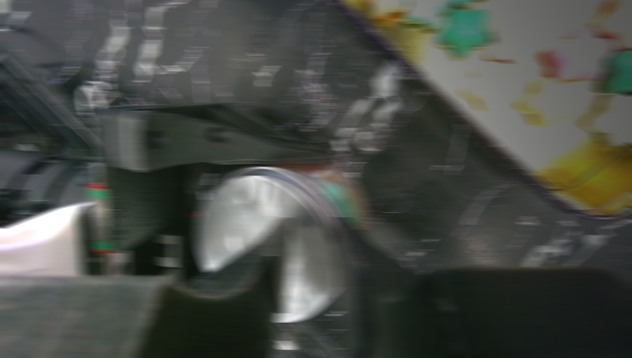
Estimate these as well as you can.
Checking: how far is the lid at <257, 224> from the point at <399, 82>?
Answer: About 11.4 cm.
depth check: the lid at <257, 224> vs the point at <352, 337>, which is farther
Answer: The lid at <257, 224>.
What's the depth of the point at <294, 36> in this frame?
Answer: About 20.4 cm.
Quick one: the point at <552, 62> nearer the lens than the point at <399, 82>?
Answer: Yes.
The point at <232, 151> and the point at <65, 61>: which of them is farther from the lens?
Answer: The point at <65, 61>.
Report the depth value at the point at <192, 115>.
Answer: About 16.6 cm.
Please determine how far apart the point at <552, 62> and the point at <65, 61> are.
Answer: About 35.8 cm.
